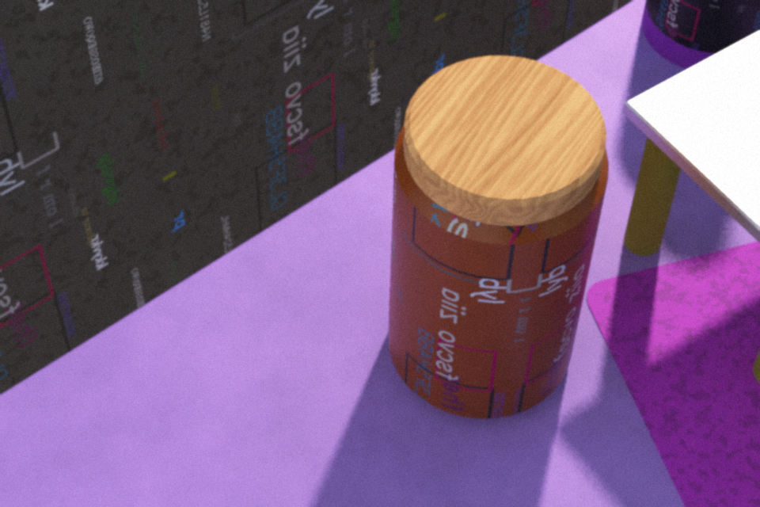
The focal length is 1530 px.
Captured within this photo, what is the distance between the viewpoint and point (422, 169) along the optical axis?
563 millimetres

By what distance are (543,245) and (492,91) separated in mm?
63

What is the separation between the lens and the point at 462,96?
0.583 meters

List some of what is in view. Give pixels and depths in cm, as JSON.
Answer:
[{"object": "jar", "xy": [493, 233], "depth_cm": 56.5}]

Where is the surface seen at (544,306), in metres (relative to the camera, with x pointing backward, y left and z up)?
(-0.605, -0.065, -0.021)

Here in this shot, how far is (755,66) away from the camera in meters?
0.664

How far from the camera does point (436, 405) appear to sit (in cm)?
66.6

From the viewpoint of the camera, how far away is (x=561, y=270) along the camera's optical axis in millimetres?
591

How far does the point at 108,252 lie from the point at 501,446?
0.410m

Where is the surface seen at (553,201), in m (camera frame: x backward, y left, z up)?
(-0.557, -0.063, 0.019)

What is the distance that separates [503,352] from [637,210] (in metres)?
0.122

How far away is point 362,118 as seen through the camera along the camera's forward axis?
109.4cm

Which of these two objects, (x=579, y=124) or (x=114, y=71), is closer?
(x=579, y=124)

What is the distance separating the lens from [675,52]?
79.7 centimetres

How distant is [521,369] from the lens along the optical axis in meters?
0.637

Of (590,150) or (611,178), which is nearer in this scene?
(590,150)

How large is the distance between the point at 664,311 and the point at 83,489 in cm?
27.3

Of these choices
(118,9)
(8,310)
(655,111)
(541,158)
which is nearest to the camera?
(541,158)
